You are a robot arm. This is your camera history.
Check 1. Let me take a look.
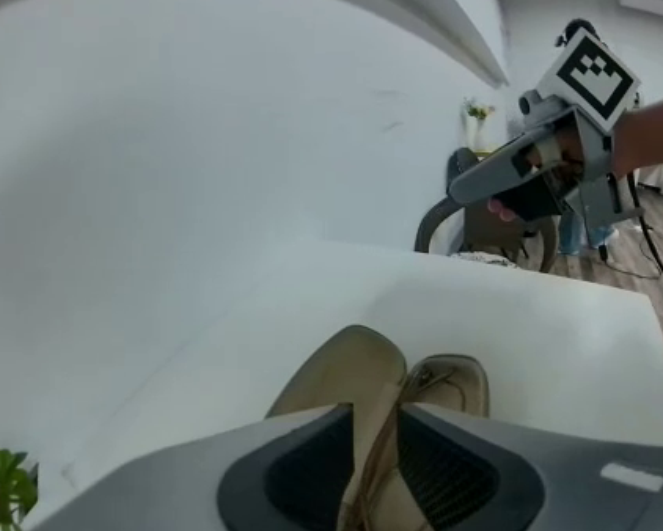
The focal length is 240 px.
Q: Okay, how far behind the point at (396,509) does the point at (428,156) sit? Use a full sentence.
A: The range offset of the point at (428,156) beyond the point at (396,509) is 0.845 metres.
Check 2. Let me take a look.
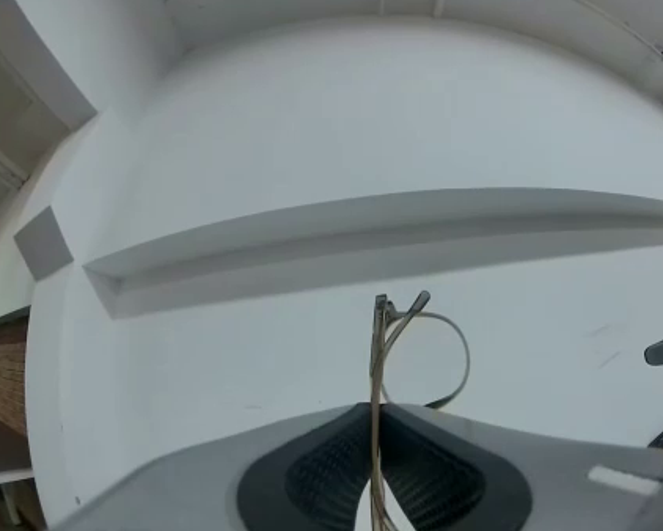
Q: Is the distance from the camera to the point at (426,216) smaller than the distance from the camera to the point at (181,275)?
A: Yes.
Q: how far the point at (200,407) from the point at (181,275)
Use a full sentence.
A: As the crow flies, the point at (200,407) to the point at (181,275) is 0.411 metres.
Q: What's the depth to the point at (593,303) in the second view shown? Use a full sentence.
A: The distance between the lens and the point at (593,303) in the second view shown is 0.485 metres.
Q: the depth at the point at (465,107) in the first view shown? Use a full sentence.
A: Looking through the camera, the point at (465,107) in the first view shown is about 1.255 metres away.
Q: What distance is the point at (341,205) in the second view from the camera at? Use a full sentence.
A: The scene depth at the point at (341,205) in the second view is 0.574 metres.
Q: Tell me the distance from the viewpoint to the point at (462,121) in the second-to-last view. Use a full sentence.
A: The estimated depth of the point at (462,121) in the second-to-last view from the camera is 1.306 metres.
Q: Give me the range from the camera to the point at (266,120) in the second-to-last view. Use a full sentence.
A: The camera sees the point at (266,120) in the second-to-last view at a depth of 0.406 metres.
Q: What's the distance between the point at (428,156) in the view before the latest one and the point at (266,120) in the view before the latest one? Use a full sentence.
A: Between the point at (428,156) in the view before the latest one and the point at (266,120) in the view before the latest one, the distance is 0.802 metres.
